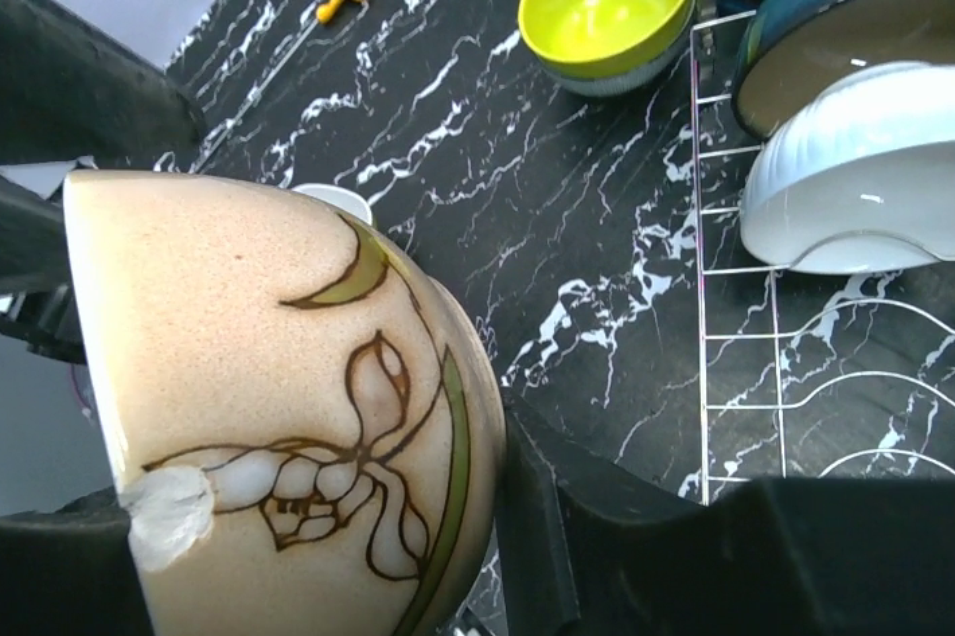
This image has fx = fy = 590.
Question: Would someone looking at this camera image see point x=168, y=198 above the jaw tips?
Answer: Yes.

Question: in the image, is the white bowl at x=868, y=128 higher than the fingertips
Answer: Yes.

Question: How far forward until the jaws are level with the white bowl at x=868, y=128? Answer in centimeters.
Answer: Something like 12.3 cm.

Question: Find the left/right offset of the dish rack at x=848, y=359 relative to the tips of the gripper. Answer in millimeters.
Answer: 250 mm right or so.

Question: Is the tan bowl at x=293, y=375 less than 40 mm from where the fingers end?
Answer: no

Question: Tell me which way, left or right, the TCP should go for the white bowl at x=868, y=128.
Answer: Going by the photo, right.

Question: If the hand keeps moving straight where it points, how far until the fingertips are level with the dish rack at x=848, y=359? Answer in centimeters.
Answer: Something like 11.3 cm.

